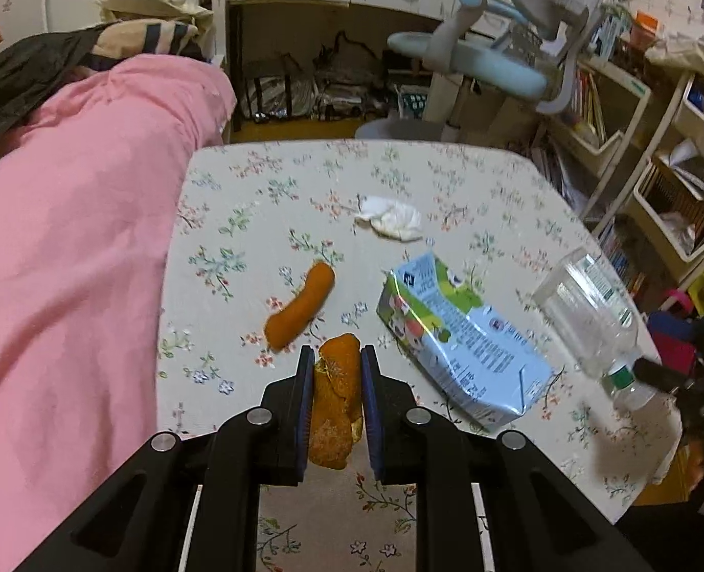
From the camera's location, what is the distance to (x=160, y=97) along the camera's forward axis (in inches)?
13.37

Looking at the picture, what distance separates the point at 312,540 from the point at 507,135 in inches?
45.43

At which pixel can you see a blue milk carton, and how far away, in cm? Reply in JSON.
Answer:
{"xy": [463, 343], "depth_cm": 18.7}

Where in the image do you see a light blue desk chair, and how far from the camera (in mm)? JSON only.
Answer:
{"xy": [504, 62], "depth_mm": 501}

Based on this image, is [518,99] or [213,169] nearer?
[213,169]

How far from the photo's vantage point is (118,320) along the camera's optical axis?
0.172 metres

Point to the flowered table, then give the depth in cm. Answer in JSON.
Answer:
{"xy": [463, 184], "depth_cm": 36.2}

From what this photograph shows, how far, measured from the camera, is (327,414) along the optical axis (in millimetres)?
100

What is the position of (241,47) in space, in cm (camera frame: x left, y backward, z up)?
(50.7, -111.0, 113.4)

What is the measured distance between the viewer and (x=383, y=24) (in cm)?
118.9

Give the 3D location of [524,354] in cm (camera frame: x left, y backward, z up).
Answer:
(-11.1, -17.7, -4.4)

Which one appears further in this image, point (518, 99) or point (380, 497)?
point (518, 99)

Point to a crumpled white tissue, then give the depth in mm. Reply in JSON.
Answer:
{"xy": [390, 216], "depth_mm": 279}

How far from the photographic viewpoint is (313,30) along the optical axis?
1.160m

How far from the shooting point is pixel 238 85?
105.9 cm

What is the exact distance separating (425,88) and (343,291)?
1.458 m

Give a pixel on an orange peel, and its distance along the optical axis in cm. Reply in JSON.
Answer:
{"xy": [334, 398], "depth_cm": 10.1}

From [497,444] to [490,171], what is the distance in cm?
41.6

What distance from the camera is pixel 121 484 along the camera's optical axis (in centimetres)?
4.4

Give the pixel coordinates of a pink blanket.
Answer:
[44,250]

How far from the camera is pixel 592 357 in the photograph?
23.5 cm

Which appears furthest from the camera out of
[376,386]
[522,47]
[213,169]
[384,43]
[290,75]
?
[384,43]

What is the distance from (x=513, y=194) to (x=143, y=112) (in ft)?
1.692
